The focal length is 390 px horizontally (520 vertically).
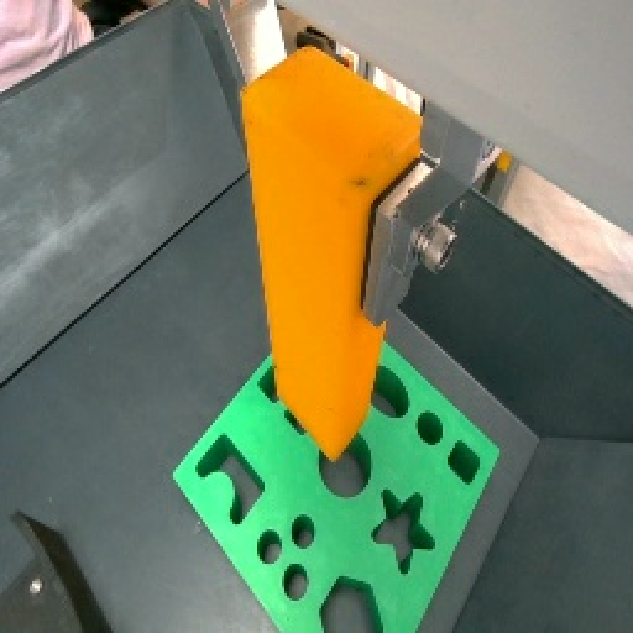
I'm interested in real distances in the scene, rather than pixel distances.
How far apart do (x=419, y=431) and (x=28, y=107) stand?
21.65 inches

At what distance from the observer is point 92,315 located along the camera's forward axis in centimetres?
50.7

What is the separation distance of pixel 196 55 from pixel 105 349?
350mm

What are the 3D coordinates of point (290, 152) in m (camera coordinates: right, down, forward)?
(-0.006, -0.039, 0.122)

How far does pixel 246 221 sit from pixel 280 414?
26.6 centimetres

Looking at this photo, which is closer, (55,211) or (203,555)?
(203,555)

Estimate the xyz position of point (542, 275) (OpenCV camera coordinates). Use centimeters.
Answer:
(23.2, -3.0, 38.0)

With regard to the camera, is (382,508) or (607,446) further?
(607,446)

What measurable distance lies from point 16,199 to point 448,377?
0.550 metres

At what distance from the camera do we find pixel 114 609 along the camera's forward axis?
0.365 metres

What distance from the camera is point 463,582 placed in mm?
376

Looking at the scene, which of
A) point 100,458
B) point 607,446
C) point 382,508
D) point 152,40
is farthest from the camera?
point 152,40

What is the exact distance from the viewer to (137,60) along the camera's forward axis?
0.535 meters

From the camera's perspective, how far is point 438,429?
400 millimetres

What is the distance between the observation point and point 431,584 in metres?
0.330

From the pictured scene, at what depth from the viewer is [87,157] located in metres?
0.503

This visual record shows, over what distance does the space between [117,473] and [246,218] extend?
0.310 metres

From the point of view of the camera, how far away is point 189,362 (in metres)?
0.478

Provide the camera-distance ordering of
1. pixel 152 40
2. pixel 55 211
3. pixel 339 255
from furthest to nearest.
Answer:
pixel 152 40 > pixel 55 211 > pixel 339 255

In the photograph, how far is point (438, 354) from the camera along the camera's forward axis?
0.484 metres

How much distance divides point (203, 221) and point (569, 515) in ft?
1.711

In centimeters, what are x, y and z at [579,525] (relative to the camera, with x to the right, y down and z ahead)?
(24.6, 14.3, 34.8)
